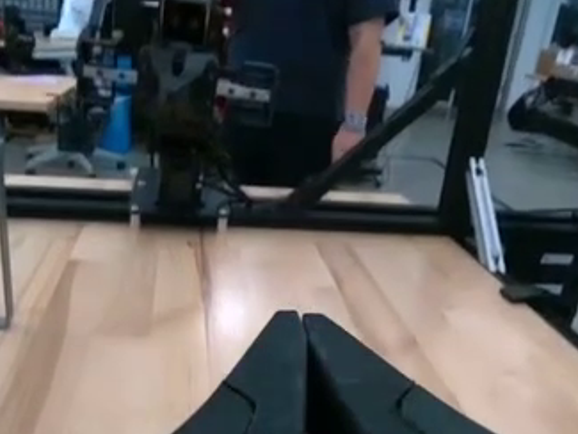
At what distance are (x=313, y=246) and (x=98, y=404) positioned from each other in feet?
1.219

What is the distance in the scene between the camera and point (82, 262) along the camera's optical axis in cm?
58.2

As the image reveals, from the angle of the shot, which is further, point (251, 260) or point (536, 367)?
point (251, 260)

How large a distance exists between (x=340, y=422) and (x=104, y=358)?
15.29 inches

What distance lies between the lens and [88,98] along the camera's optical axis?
221.8 centimetres

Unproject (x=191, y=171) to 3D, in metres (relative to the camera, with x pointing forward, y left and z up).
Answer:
(0.699, 0.121, 0.055)

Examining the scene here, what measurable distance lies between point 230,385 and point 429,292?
55.7 cm

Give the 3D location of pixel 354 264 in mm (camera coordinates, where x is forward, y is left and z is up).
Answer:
(658, -73, -54)

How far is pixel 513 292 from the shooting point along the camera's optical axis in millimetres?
617

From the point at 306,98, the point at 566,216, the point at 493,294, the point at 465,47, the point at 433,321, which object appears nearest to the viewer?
the point at 433,321

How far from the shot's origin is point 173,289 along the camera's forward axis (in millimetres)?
548

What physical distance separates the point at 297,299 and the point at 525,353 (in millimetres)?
207

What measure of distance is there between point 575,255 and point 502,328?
333 mm

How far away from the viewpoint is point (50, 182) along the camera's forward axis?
0.804m

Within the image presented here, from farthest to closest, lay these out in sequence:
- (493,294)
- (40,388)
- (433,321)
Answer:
(493,294) > (433,321) > (40,388)

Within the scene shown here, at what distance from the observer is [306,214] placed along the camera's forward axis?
75.0 cm

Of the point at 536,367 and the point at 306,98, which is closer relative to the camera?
the point at 536,367

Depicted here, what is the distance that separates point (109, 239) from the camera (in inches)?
25.46

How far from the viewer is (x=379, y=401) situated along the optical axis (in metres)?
0.071

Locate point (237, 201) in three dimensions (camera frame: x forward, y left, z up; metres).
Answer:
(0.743, 0.068, 0.019)

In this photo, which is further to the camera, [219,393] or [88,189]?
[88,189]

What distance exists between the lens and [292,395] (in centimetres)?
7.2

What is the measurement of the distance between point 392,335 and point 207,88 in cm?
27.5
